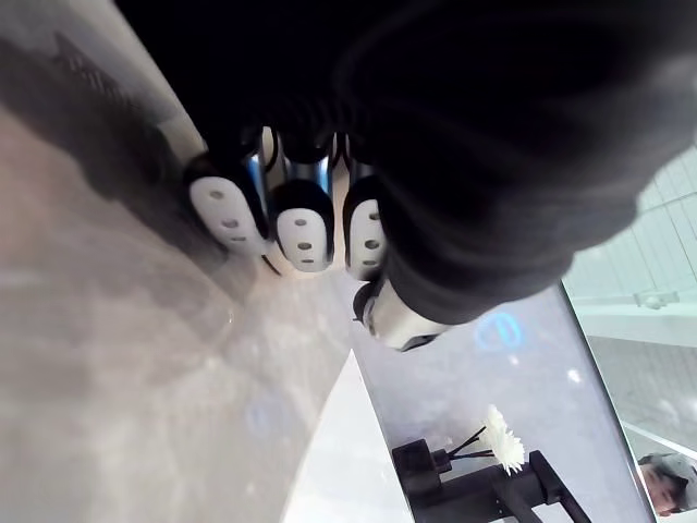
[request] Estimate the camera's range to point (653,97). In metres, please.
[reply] 0.042 metres
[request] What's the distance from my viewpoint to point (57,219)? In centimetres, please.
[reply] 6.2 centimetres
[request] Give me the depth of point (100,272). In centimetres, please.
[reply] 6.9 centimetres
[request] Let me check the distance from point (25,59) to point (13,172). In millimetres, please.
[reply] 23 millimetres
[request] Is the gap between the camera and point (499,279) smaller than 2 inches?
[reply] No
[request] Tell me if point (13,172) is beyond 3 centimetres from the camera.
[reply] Yes
